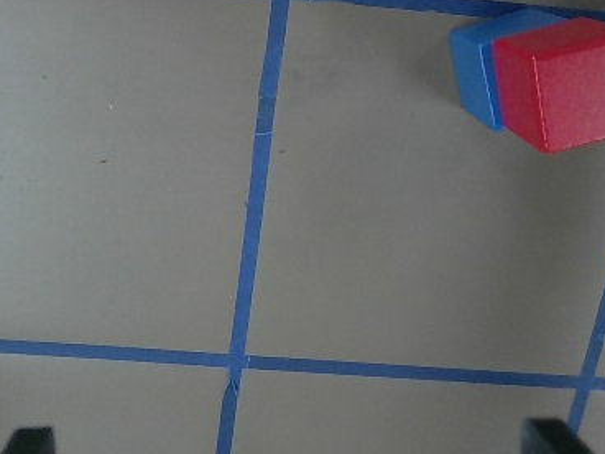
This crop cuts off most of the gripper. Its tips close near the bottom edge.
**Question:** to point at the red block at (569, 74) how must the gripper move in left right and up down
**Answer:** 144mm to the right / 77mm up.

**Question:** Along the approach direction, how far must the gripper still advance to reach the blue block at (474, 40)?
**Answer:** 257mm.

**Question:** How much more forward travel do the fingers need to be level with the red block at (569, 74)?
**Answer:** 200mm.

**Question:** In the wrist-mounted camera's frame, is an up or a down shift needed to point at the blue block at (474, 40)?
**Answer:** Up.

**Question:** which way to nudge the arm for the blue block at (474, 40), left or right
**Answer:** Right.

